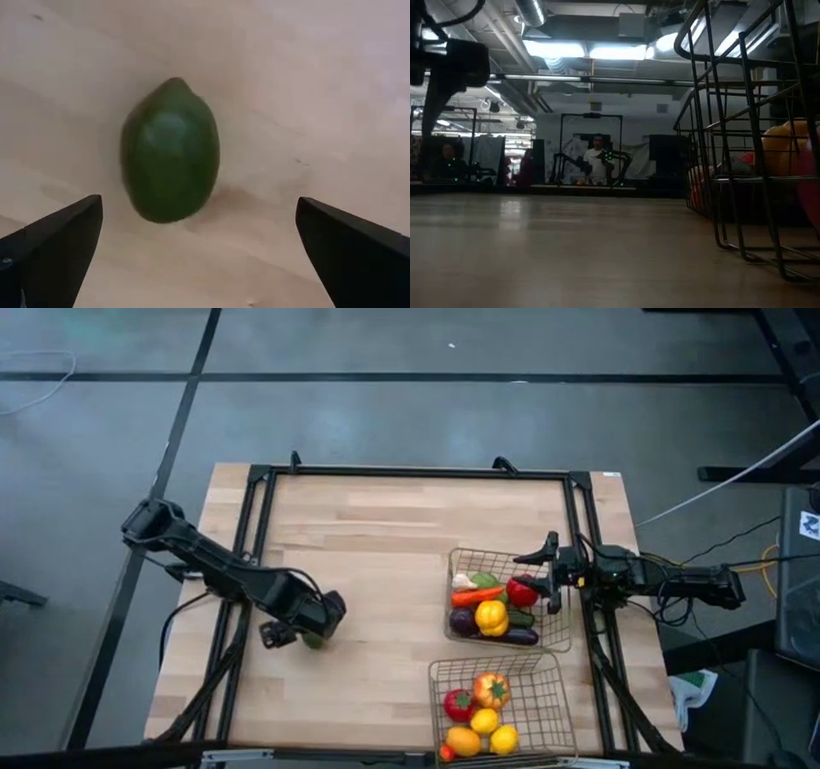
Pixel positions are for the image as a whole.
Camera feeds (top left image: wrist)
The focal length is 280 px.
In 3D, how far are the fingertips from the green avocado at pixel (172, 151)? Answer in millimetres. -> 29
